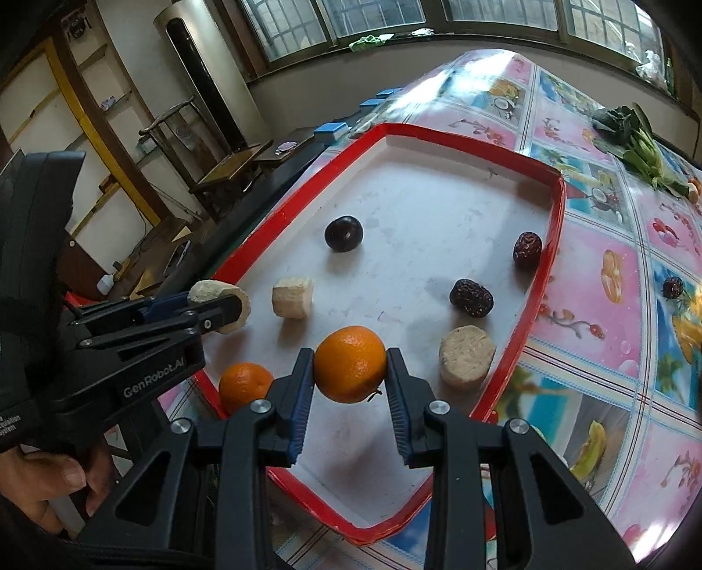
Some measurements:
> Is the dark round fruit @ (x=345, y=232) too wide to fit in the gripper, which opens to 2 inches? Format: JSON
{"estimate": false}
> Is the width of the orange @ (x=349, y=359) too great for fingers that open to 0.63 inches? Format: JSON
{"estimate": true}
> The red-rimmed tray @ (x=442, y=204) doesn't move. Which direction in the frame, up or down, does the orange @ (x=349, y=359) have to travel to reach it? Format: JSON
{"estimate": "up"}
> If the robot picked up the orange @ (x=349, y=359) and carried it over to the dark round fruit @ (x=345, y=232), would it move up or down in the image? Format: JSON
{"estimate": "up"}
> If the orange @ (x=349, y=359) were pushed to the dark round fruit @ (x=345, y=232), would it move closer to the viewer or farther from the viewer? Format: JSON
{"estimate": "farther"}
